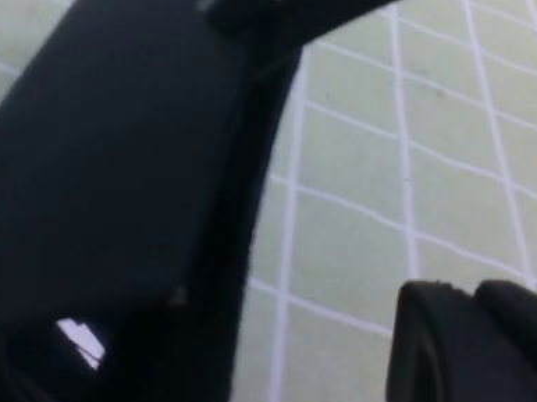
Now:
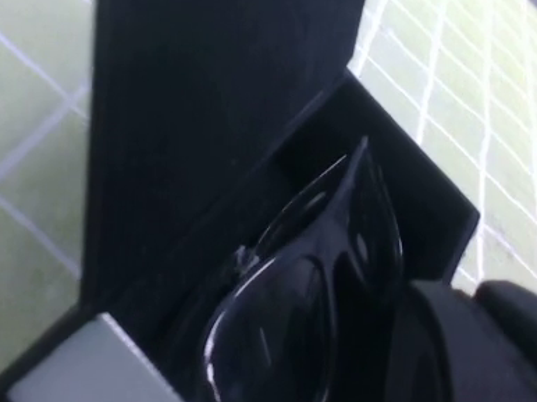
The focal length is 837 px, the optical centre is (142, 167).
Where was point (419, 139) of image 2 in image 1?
hidden
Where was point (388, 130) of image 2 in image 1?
hidden
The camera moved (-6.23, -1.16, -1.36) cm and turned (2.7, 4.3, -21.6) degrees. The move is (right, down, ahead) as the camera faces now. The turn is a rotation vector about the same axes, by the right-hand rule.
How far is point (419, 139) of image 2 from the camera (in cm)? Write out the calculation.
Same point in image 1: hidden, so can't triangulate
Depth by eye ≈ 36.8 cm
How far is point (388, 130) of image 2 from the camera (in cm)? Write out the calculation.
Same point in image 1: hidden, so can't triangulate
Depth by eye ≈ 26.1 cm
